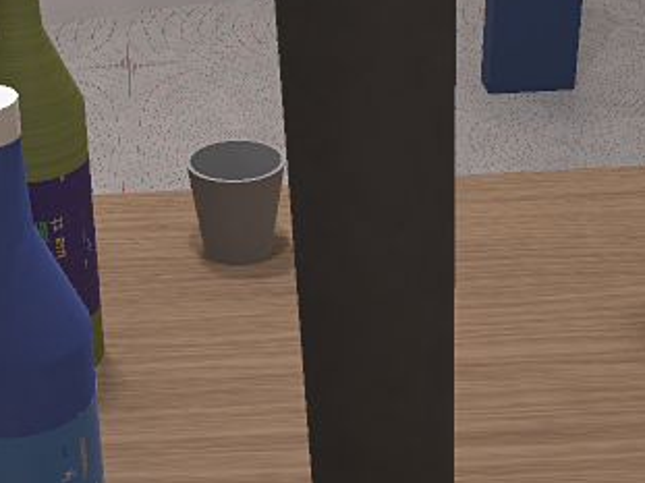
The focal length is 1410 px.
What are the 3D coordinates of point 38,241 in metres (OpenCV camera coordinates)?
(-0.126, 0.000, 0.620)

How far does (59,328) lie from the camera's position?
622 mm

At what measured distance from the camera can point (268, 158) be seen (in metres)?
1.076

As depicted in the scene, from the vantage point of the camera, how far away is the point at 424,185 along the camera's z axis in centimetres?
36.4

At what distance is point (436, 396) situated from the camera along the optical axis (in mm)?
412

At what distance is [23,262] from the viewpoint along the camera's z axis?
610 mm

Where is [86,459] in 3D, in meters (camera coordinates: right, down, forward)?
(-0.110, 0.103, 0.659)

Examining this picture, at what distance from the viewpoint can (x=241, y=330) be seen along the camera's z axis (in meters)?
0.987

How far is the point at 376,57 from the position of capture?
33.6 cm

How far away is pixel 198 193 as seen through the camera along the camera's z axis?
41.02 inches
